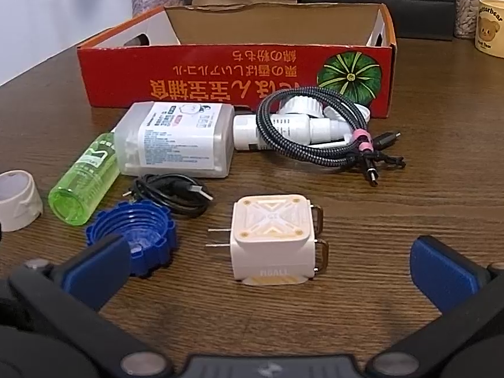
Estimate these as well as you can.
Which way should the white label at (176, 133) slide to get farther from the centre of the photo, right or left? -> Left
Viewing this photo on a small screen that starts at the top and scrolls down, which of the white label at (176, 133) or the blue cap at (147, 226) comes into view last? -> The blue cap
